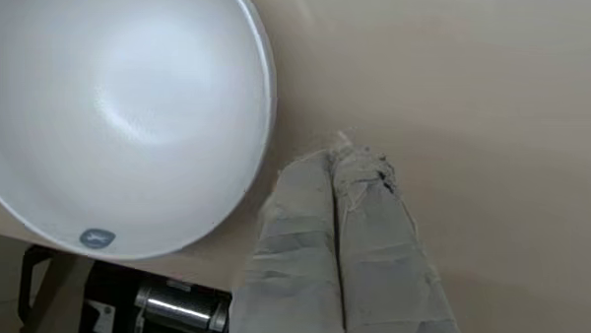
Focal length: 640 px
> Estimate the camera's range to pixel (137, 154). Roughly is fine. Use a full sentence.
The z-distance from the camera to pixel (137, 154) is 26 cm.
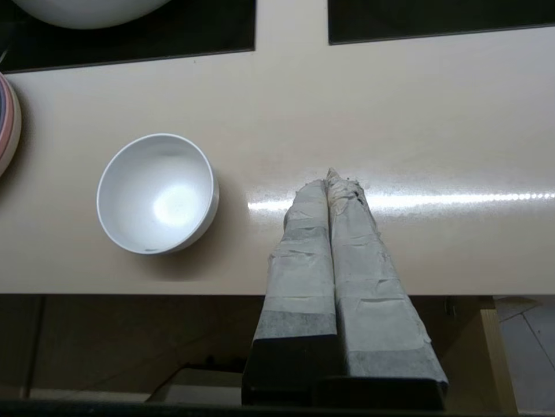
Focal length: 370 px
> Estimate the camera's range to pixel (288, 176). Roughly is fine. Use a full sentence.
The z-distance from the camera to pixel (288, 176) is 38 cm.
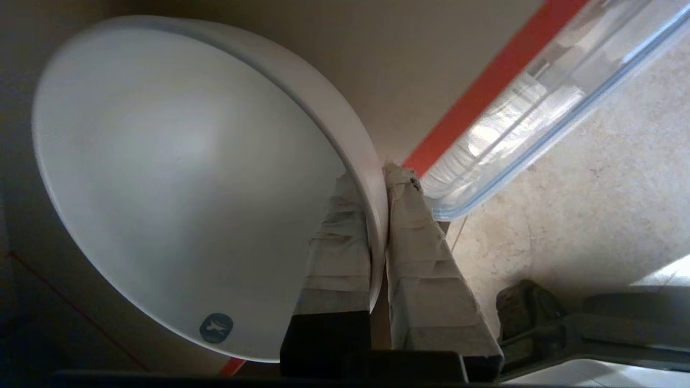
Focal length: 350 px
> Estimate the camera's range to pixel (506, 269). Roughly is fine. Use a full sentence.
The z-distance from the camera to pixel (506, 269) is 67 cm.
